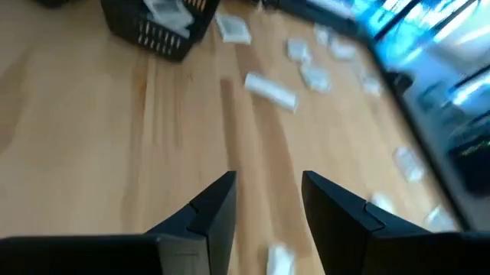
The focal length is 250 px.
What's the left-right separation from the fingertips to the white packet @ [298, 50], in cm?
It's 8.0 centimeters to the right.
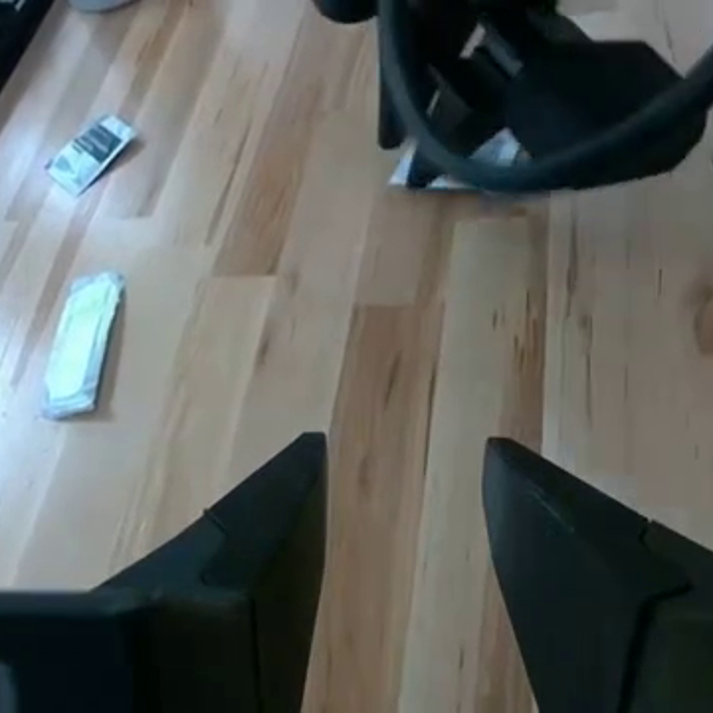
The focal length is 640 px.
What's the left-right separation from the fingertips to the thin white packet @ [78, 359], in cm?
It's 15.5 centimeters to the left.
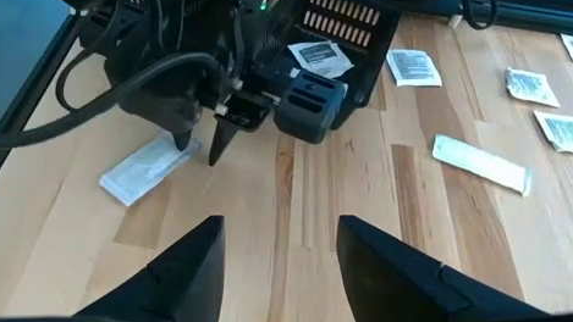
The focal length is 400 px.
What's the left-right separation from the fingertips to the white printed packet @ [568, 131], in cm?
It's 30.8 centimeters to the right.
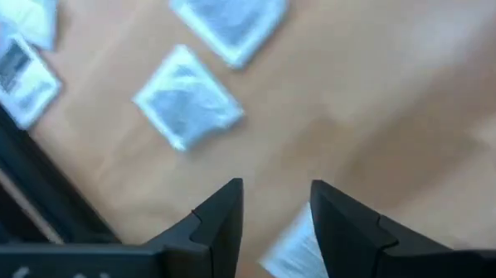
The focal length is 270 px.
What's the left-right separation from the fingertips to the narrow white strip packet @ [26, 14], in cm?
It's 16.5 centimeters to the left.
